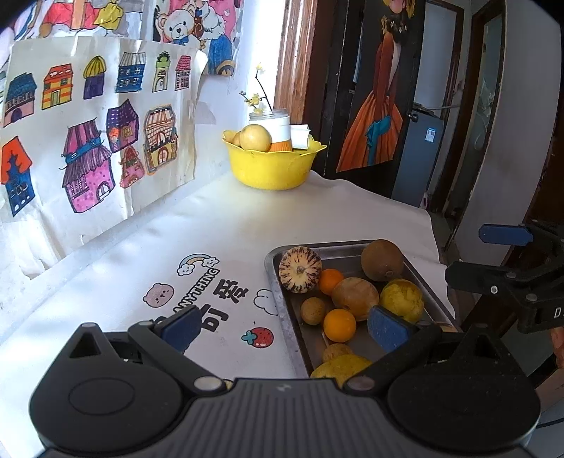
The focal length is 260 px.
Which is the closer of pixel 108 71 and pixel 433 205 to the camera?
pixel 108 71

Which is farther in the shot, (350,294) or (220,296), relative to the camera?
(220,296)

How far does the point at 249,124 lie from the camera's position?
0.461m

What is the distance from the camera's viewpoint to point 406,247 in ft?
1.360

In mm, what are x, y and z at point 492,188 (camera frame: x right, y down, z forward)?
(1113, -302, 1047)

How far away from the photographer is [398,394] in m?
0.051

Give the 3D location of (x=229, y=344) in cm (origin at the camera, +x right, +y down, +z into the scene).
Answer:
(-5.3, 9.6, 23.4)

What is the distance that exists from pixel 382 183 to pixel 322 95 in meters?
0.775

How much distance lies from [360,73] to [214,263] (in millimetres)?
831

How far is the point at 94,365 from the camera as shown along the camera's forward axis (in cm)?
5.5

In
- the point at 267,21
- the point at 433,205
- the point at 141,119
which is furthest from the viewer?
the point at 433,205

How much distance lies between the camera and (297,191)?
53.7cm

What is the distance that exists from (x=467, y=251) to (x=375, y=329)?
4.971 ft

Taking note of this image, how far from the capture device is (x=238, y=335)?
246 millimetres

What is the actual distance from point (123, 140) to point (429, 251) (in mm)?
511

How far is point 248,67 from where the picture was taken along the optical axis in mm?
499

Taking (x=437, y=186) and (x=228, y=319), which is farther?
(x=437, y=186)

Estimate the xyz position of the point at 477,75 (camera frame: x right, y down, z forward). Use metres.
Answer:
(1.614, -1.413, 1.376)

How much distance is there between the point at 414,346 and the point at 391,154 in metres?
1.376

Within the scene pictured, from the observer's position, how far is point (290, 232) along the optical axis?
1.353 ft

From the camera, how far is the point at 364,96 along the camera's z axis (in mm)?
824

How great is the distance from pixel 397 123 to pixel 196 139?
109.0 cm

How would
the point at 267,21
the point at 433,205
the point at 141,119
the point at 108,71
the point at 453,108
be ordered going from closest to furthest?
the point at 108,71
the point at 141,119
the point at 267,21
the point at 453,108
the point at 433,205
